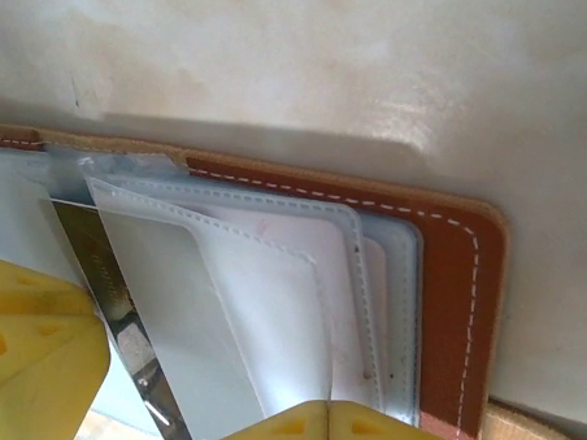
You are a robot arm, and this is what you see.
Q: What's the camera depth reading for the card holder seen at 447,282? Reply in plain English.
A: The distance from the camera to the card holder seen at 447,282 is 76 millimeters.
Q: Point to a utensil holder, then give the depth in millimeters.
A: I can't spot any utensil holder.
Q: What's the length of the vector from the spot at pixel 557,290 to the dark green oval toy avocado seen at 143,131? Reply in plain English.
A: I can't spot any dark green oval toy avocado.
